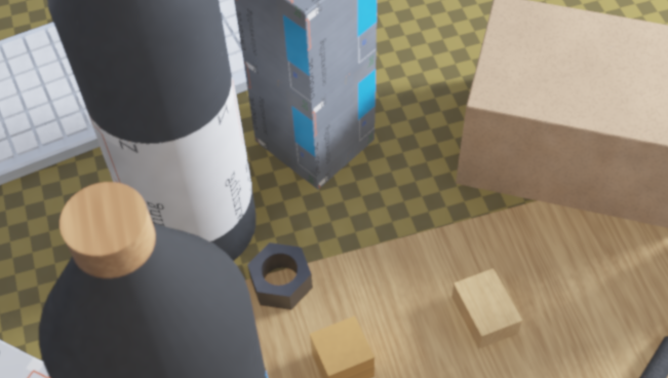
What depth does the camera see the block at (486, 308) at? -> 63.8 centimetres
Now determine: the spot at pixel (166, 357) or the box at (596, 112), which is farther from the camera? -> The box at (596, 112)
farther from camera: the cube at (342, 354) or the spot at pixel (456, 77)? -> The spot at pixel (456, 77)
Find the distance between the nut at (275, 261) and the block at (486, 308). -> 14.8 centimetres
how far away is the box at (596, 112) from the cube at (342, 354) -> 22.9 centimetres
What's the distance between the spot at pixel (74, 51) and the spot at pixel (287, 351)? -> 25.1 centimetres
